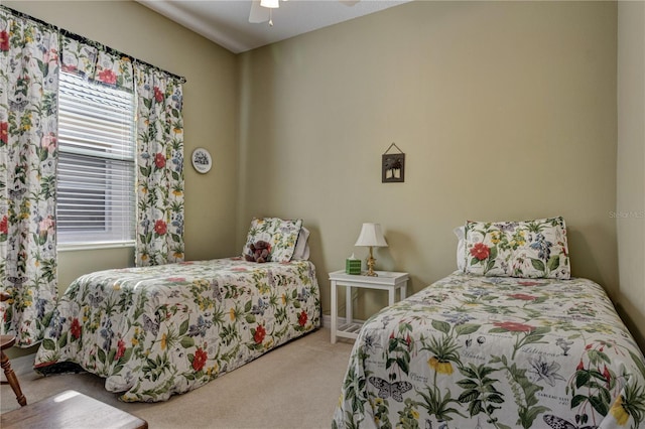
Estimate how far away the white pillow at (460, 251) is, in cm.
283.4
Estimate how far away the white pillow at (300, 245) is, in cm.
371.9
